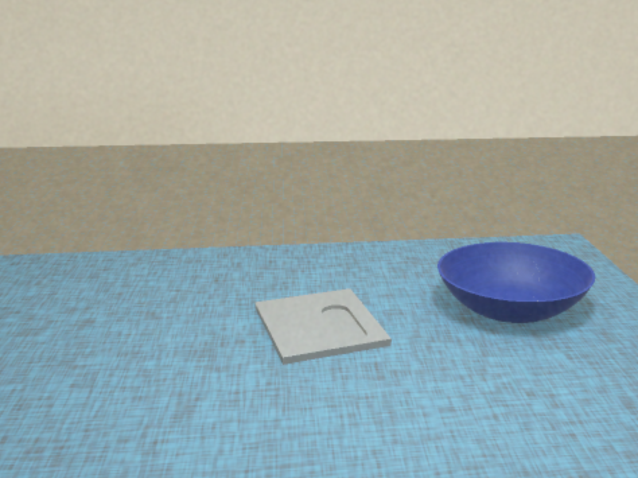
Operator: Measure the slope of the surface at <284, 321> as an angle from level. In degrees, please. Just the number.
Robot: 0
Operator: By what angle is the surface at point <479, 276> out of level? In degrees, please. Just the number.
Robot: 41
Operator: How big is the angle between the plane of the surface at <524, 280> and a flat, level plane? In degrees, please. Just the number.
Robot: 36
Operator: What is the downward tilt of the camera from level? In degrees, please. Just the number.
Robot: 20
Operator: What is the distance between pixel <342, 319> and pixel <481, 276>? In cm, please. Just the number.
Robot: 18
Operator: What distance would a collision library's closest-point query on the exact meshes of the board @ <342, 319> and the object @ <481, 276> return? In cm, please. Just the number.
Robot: 8
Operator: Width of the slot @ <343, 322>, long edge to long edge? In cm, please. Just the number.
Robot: 3
